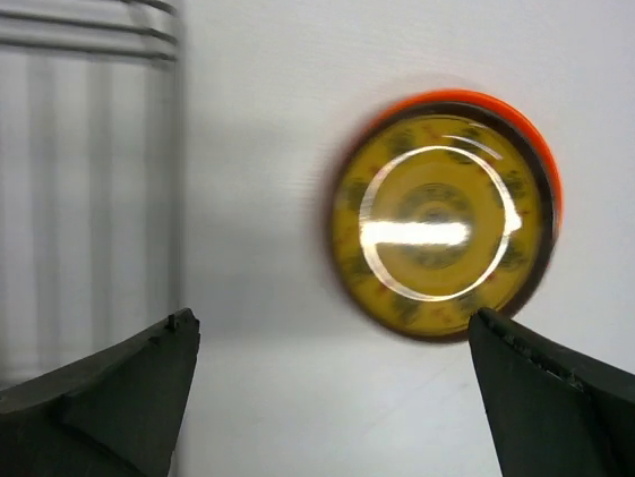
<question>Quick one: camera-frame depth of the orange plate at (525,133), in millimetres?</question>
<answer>Its depth is about 289mm.</answer>
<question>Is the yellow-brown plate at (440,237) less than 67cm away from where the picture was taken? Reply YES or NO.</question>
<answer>YES</answer>
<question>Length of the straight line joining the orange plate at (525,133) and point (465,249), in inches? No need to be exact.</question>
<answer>Close to 3in.</answer>
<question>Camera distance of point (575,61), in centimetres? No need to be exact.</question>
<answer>Point (575,61) sits about 30cm away.</answer>
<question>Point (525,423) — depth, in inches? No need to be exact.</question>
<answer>I'd estimate 4in.</answer>
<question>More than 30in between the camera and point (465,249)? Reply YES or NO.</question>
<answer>NO</answer>
